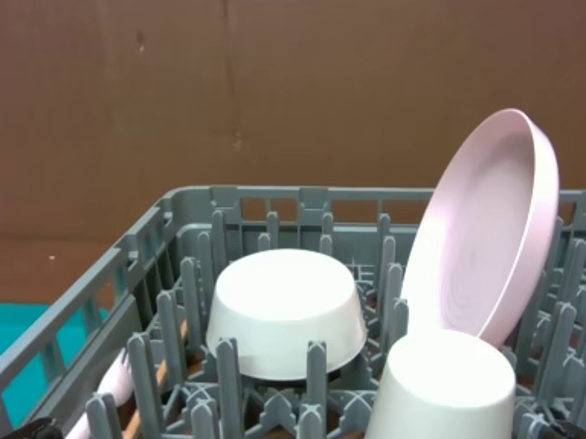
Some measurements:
In the real world, how wide is the white bowl near (286, 298) (cm)? Round it. Leave out the unit.
10

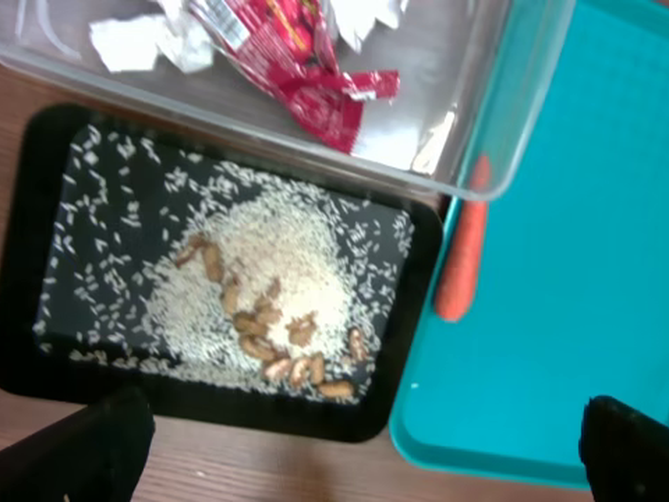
In the real world, how wide is the black tray near (36, 375) (cm)? Round it. Leave out the unit.
21

